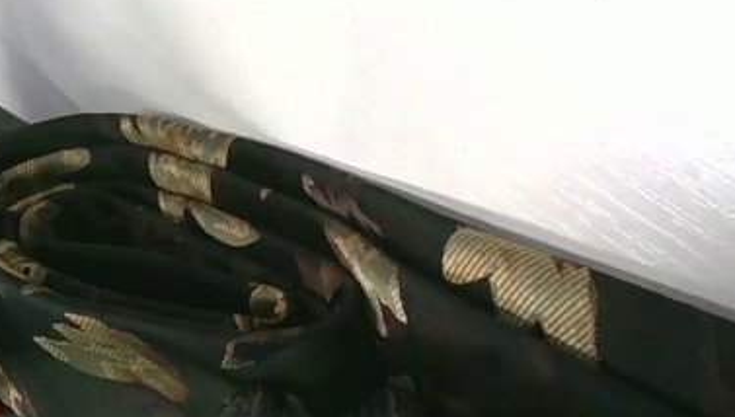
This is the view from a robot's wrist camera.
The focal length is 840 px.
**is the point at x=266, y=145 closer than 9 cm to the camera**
Nope

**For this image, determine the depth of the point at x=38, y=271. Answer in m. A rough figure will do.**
0.17 m

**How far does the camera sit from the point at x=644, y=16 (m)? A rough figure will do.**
0.10 m

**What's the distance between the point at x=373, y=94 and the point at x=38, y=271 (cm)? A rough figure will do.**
8 cm

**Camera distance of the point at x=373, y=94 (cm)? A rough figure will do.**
14 cm

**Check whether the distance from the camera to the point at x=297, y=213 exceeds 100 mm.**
Yep

